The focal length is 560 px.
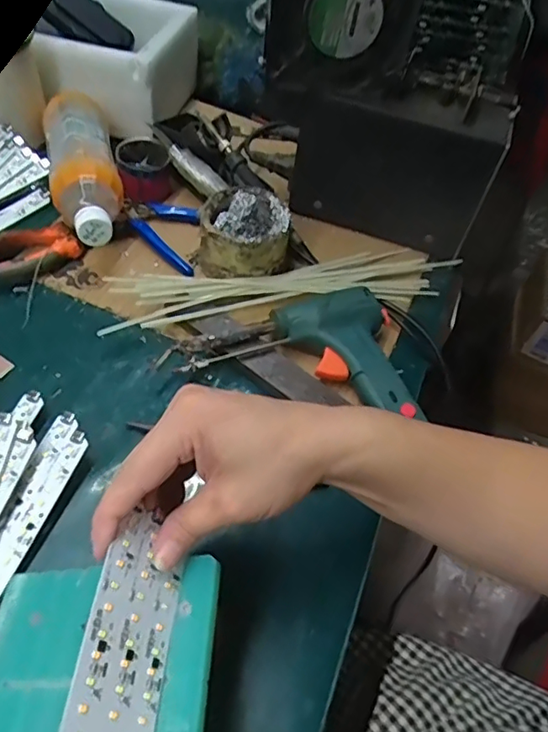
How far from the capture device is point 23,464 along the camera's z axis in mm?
379

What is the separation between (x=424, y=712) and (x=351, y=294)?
340 millimetres

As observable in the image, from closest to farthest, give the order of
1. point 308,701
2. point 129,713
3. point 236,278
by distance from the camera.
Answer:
point 129,713 → point 308,701 → point 236,278

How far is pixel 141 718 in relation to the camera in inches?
10.03

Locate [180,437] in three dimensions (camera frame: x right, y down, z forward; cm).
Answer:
(-4.5, 3.4, 27.2)

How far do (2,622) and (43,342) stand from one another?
226mm

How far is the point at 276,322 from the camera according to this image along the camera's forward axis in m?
0.475

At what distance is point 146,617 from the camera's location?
0.275 meters

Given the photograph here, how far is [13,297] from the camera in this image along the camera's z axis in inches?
19.58

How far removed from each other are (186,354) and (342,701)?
1.015ft

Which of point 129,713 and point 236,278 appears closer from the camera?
point 129,713

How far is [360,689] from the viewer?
18.34 inches

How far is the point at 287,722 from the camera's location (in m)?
0.326

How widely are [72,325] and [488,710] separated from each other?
46.9 cm

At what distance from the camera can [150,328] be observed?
493 mm

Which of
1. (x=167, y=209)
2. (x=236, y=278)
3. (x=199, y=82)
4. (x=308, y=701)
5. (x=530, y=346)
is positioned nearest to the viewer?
(x=308, y=701)

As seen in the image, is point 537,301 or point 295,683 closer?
point 295,683

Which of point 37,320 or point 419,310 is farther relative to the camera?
point 419,310

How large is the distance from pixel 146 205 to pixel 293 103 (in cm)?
17.5

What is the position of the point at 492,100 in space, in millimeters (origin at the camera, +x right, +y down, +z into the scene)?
(192, -232, 491)

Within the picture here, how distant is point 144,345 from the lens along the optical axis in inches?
19.02

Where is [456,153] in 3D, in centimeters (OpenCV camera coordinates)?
(16.1, -18.7, 49.5)

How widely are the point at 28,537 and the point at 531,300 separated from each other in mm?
1123
